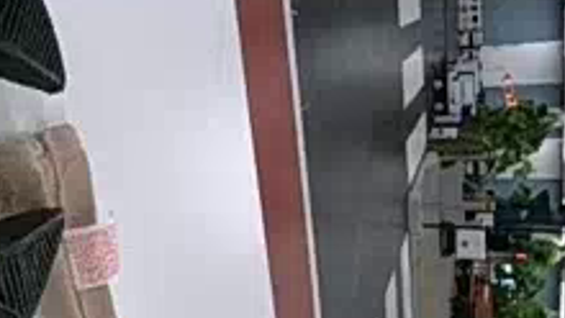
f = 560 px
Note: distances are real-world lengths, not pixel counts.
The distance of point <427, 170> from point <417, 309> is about 198.0 cm.
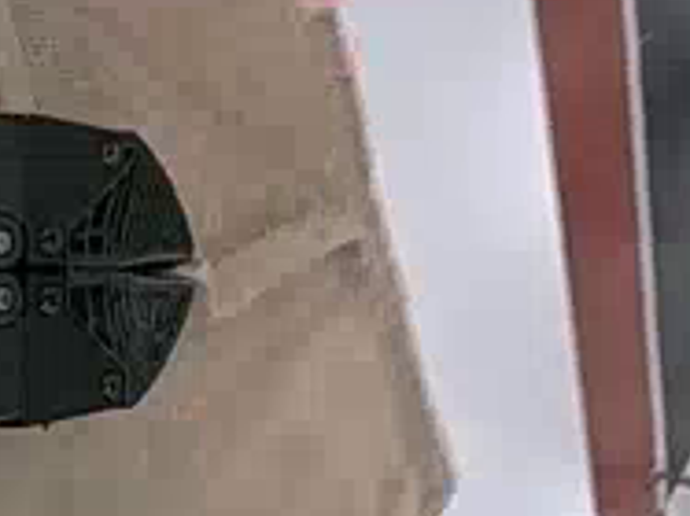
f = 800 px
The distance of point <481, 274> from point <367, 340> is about 12.4 cm.
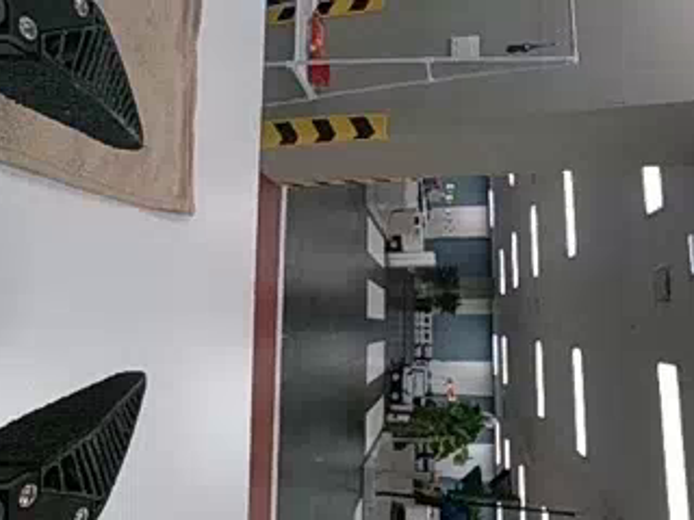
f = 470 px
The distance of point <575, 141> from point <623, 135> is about 20.3 cm.
